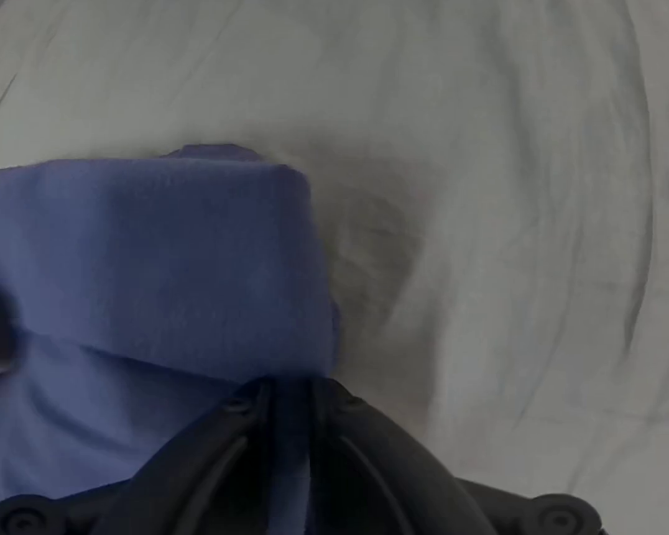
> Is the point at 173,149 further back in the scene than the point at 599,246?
Yes
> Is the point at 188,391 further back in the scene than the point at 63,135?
No
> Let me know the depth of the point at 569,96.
That's 5 in.
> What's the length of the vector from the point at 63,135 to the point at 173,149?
They're about 4 in apart.
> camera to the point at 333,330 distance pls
5 in.
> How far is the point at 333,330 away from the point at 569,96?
That's roughly 5 in.
